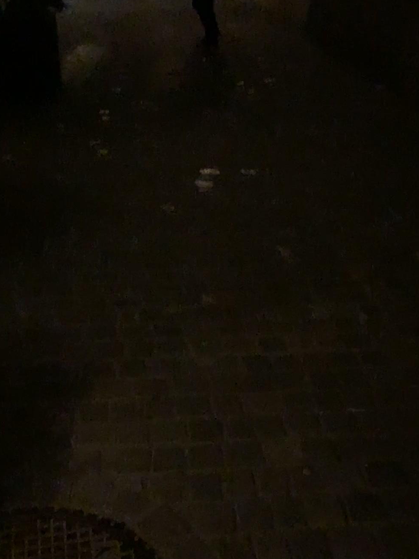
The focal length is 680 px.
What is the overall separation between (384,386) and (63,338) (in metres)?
1.10

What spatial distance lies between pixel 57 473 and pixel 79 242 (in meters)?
1.47

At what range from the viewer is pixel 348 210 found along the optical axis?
140 inches

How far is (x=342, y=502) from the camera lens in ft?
5.72

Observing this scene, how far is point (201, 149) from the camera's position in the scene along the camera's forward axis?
14.5 ft

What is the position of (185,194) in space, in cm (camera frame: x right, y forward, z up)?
(-13, 372, 47)

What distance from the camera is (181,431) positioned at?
1.97 metres

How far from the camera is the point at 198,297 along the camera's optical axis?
268 cm

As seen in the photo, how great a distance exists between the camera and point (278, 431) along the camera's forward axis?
1.98 metres

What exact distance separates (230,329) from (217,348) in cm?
14

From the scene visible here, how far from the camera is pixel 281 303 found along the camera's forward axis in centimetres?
265

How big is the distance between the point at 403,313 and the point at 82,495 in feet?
4.70

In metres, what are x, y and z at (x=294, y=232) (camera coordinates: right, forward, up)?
(0.41, 3.28, 0.23)

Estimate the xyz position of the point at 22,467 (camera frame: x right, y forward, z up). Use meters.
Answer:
(-0.50, 1.83, -0.50)

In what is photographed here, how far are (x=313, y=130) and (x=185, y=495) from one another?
3.45 meters

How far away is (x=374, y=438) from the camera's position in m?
1.97

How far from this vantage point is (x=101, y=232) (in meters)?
3.21
